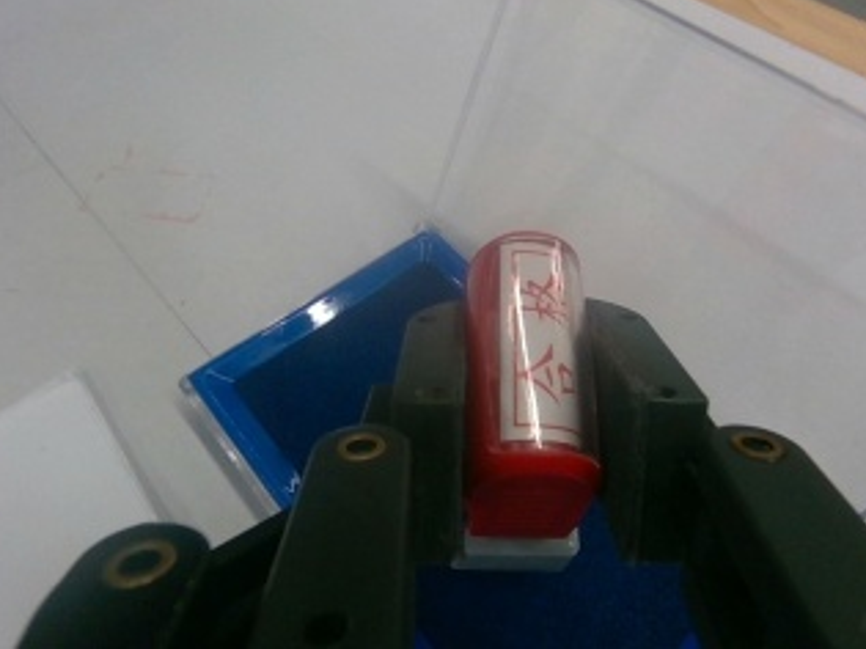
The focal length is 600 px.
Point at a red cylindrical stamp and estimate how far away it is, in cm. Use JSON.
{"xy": [531, 466], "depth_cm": 8.4}
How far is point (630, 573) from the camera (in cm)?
13.2
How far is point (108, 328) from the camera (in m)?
0.182
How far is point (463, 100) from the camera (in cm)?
25.5
